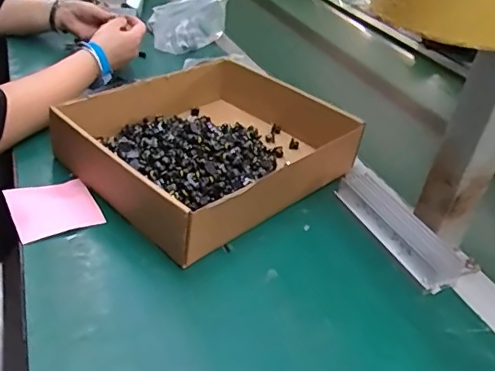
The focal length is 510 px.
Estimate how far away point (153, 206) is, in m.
0.602
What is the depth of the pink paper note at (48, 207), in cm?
53.1
